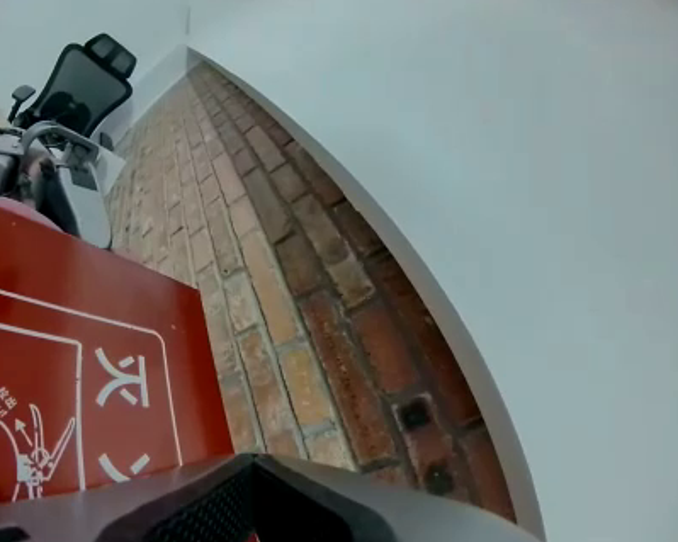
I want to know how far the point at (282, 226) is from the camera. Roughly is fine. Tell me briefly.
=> Maybe 46 centimeters.
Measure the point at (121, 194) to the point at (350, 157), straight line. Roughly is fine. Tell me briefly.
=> About 118 centimeters apart.
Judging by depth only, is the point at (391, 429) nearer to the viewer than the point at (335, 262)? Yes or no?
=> yes
